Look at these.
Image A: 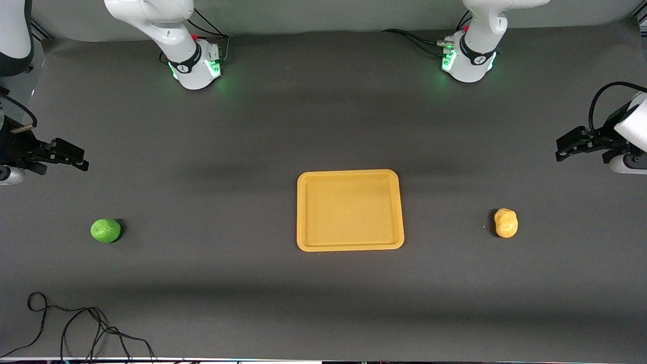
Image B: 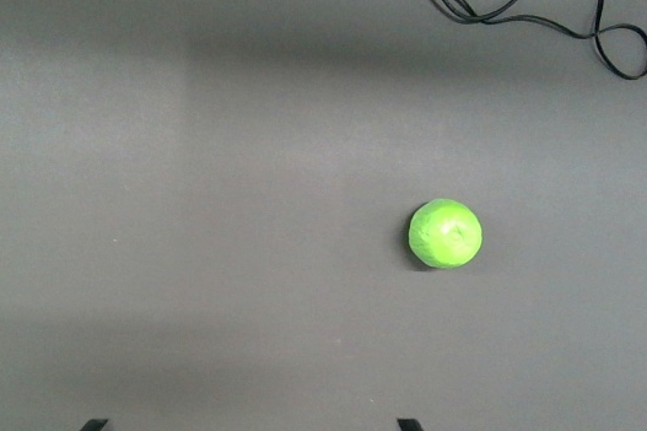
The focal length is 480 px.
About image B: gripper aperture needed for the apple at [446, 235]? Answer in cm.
Somewhere near 7.6 cm.

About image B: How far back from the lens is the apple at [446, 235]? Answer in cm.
It's about 49.0 cm away.

